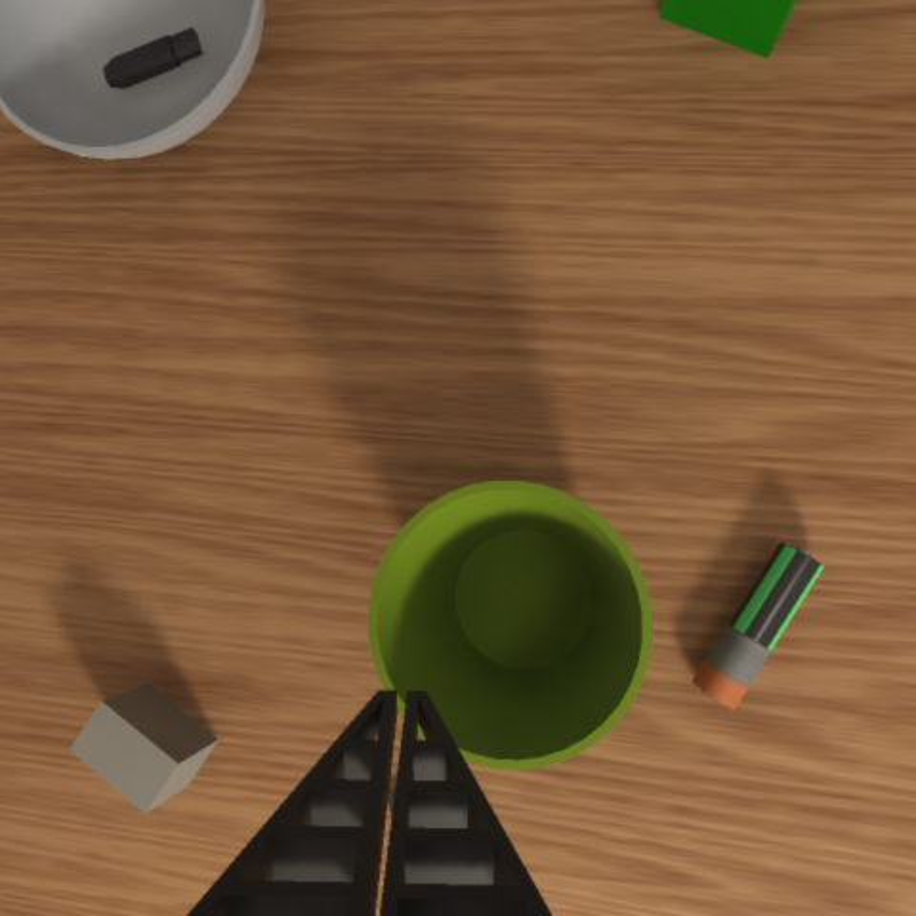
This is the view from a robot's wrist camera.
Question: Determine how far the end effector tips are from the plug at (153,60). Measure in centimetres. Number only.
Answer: 34.2

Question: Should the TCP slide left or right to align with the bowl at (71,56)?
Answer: left

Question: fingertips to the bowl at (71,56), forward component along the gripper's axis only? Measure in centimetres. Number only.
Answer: 30.1

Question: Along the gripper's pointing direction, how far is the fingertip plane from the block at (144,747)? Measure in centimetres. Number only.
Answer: 12.7

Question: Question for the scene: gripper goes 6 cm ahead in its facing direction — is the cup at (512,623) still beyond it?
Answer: Yep

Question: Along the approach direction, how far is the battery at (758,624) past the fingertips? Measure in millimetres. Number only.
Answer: 134

